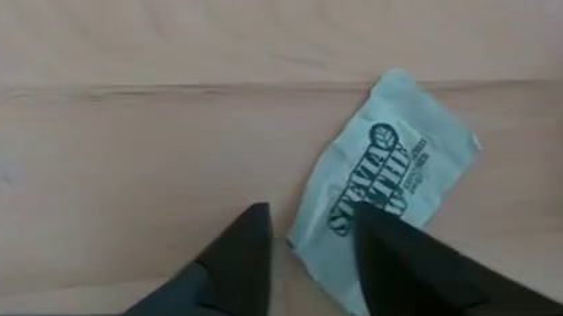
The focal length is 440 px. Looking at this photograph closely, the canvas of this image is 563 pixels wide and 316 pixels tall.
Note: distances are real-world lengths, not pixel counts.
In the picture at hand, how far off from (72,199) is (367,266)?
6.5 centimetres

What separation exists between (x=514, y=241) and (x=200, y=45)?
0.094m

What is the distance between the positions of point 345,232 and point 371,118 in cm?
3.0

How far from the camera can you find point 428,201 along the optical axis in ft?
0.370

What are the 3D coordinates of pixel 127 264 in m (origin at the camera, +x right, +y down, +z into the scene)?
(-0.033, 0.023, 0.095)

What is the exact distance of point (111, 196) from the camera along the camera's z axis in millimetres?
95

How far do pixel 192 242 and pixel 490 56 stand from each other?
0.313 ft

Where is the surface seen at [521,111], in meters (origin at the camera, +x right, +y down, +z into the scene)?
(0.067, -0.013, 0.124)

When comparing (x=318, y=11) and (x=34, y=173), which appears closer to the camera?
(x=34, y=173)

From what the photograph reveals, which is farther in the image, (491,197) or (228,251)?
(491,197)

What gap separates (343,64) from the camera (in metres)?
0.112

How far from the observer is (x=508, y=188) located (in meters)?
0.119

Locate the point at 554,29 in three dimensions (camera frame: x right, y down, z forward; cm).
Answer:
(8.1, -3.8, 13.0)

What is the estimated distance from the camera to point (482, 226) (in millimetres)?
115

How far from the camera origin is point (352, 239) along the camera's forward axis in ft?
0.349

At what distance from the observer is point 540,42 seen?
0.420 feet

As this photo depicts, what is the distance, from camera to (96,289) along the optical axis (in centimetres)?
9.3

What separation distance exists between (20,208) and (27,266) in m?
0.012

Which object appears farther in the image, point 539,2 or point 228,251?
point 539,2

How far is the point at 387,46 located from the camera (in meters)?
0.116

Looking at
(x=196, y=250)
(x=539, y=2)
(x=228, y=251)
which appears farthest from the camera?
(x=539, y=2)

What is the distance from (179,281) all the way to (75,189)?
41mm

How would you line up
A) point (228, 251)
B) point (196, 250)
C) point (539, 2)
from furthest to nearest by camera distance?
point (539, 2), point (196, 250), point (228, 251)
